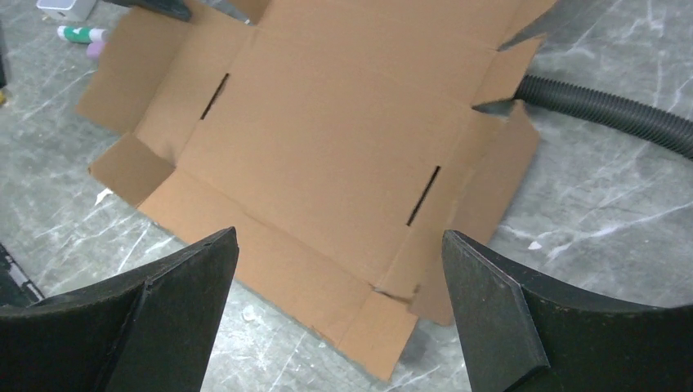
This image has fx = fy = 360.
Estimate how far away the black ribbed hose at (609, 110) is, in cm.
29.0
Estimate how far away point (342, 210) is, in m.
0.331
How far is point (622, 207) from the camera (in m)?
0.286
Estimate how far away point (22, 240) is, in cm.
40.3
